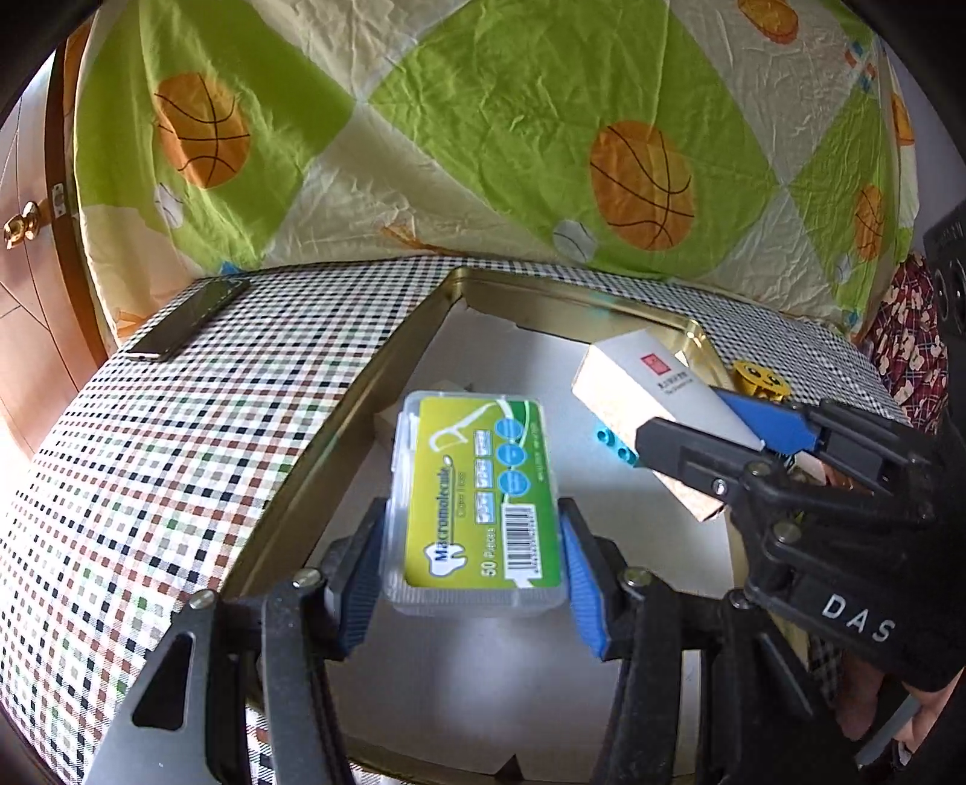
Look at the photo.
Distance to the camera of the green label at (481, 505), compared with the gold tin tray at (572, 311): closer.
the depth move for the green label at (481, 505) to reach the phone at (192, 314), relative to the camera, is farther
For the phone at (192, 314) to get to the green label at (481, 505), it must be dragged across the image to the right.
To reach the gold tin tray at (572, 311), the phone at (192, 314) would have to move horizontally in the image, toward the right.
The gold tin tray at (572, 311) is the target; the vertical direction the green label at (481, 505) needs to travel in the image is up.
Vertical direction in the photo, the phone at (192, 314) to the green label at (481, 505): down.
